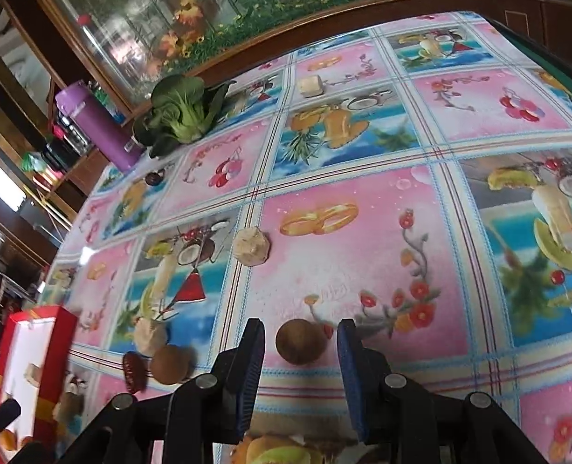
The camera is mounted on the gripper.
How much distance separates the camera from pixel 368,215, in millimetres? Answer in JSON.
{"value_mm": 172}

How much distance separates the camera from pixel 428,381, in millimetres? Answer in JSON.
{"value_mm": 101}

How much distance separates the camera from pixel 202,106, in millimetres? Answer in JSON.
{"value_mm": 382}

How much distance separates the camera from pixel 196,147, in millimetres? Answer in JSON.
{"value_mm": 373}

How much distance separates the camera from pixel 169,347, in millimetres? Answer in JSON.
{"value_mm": 153}

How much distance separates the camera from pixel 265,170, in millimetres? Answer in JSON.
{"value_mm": 252}

